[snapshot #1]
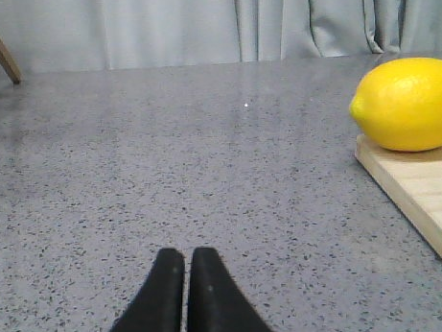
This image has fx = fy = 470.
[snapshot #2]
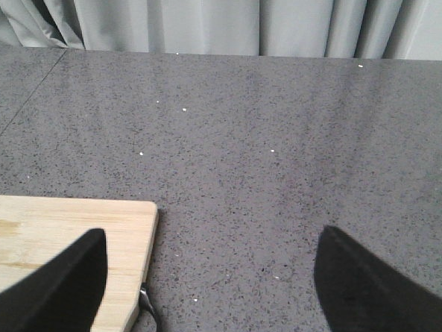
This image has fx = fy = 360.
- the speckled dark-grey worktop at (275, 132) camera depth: 46 cm
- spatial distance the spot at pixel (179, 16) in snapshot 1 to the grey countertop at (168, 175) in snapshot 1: 37 cm
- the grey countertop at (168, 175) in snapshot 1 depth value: 37 cm
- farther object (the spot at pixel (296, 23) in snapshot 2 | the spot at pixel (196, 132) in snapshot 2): the spot at pixel (296, 23) in snapshot 2
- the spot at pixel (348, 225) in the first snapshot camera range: 30 cm
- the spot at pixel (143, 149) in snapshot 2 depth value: 43 cm
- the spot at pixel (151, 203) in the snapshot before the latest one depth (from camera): 33 cm
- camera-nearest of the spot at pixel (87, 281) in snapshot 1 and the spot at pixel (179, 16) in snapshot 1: the spot at pixel (87, 281) in snapshot 1
